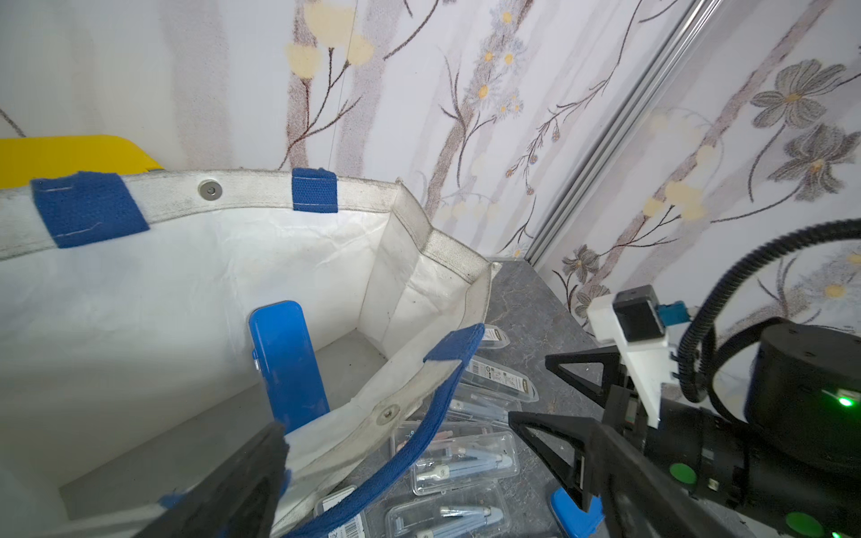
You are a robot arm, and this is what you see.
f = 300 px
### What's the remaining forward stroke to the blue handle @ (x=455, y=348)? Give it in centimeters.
around 9.6 cm

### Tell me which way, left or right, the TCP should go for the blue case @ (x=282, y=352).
left

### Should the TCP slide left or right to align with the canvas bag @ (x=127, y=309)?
left

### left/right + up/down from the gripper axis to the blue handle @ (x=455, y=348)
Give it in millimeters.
12 mm to the right, 51 mm down

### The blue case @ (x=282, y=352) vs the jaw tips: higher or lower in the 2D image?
higher

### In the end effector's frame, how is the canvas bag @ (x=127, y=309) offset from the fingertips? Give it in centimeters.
20.0 cm to the left, 2.2 cm down, 9.8 cm forward

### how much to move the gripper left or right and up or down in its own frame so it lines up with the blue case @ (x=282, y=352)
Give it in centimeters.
15.0 cm to the left, 11.3 cm down

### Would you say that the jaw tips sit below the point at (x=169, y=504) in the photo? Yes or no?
no

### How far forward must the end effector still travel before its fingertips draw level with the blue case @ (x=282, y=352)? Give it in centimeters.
around 16.1 cm

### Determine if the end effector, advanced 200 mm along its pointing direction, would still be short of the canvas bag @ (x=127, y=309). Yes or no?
no

